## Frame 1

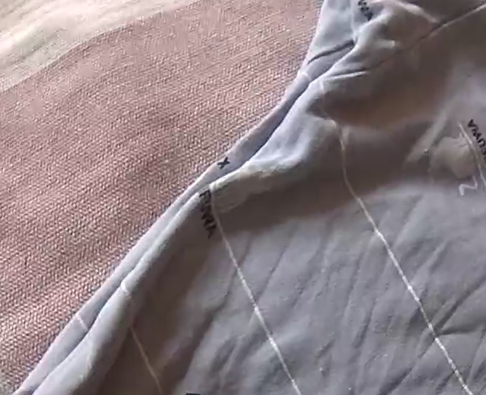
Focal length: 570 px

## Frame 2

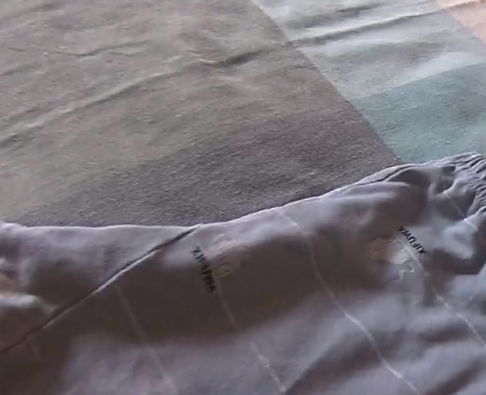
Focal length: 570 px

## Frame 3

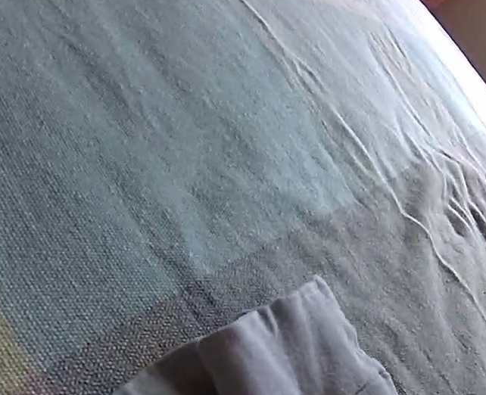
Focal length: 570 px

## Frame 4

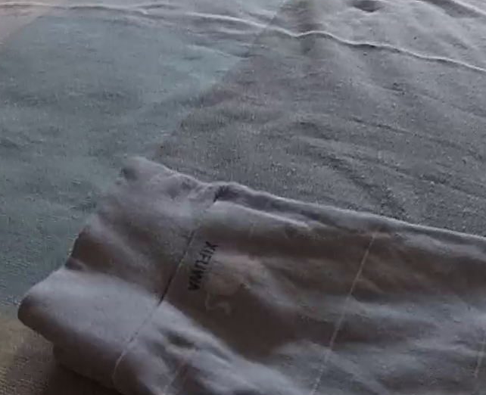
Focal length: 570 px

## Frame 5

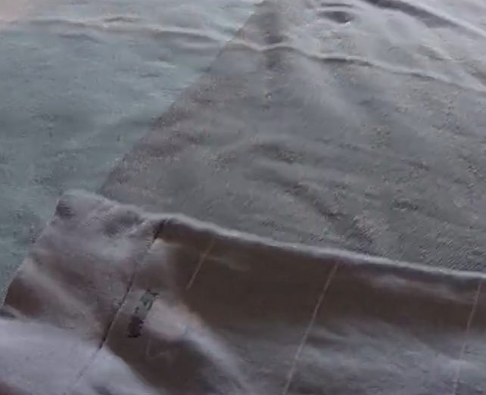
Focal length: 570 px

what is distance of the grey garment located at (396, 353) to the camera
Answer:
17.2 centimeters
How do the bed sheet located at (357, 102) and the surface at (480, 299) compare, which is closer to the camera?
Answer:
The surface at (480, 299)
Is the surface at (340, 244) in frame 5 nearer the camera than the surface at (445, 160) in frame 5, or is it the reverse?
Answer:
The surface at (340, 244) in frame 5
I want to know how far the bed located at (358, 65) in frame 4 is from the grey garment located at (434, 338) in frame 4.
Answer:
20.4 centimeters
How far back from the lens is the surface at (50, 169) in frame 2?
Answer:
28.1 centimeters
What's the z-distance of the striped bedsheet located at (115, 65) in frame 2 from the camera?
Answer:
33.5 centimeters
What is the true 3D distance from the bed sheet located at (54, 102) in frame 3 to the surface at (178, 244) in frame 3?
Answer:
6.6 centimeters
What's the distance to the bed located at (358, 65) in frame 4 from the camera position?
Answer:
33.9 centimeters
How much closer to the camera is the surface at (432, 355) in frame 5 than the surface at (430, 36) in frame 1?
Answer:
4.3 centimeters
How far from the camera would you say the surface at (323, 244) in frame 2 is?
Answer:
26.4 centimeters
